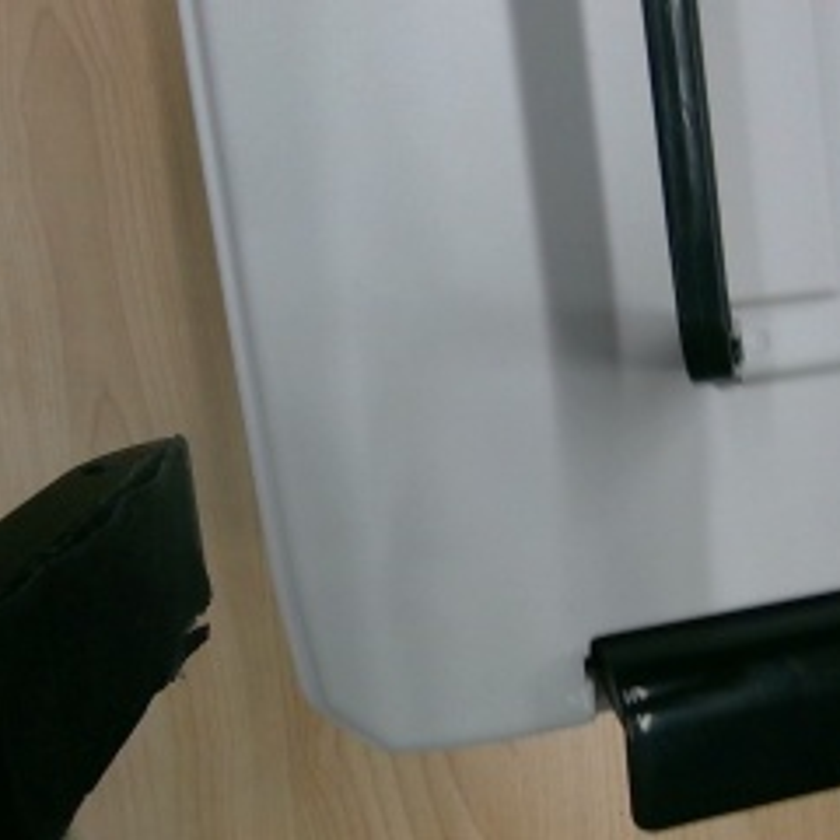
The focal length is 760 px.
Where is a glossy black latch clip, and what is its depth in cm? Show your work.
Location: (778, 701)
Edge pixels: (759, 611), (802, 791)
Apparent span = √((802 - 759)² + (791 - 611)²) = 185 px
Real span ≈ 3.4 cm
Distance from the camera = focal length × real span / apparent span = 760 × 3.4 / 185 = 14.0 cm
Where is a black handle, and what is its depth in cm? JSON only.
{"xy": [687, 215], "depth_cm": 12.7}
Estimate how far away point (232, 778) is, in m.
0.278
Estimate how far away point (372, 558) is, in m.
0.136
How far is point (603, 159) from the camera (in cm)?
13.7
